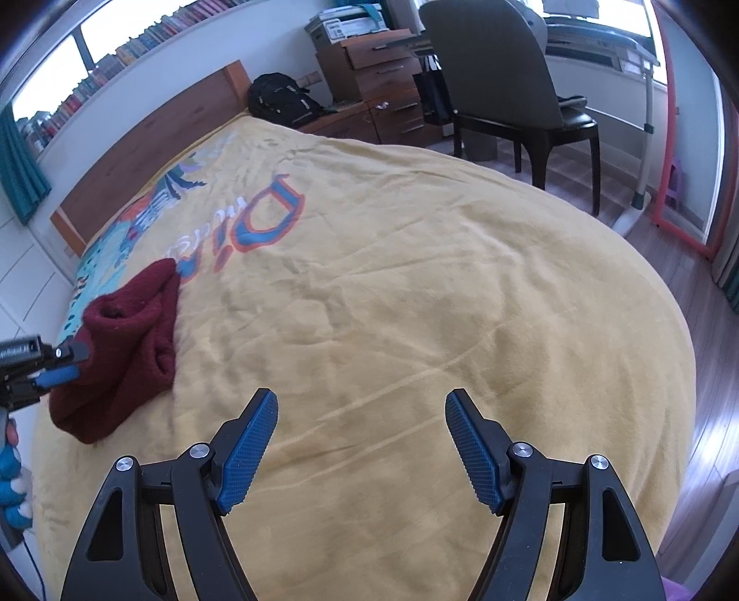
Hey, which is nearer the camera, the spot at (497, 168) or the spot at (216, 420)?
spot at (216, 420)
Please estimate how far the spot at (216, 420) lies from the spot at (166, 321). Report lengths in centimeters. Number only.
17.0
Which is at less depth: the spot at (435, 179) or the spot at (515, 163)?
spot at (435, 179)
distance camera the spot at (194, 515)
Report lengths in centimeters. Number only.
4.5
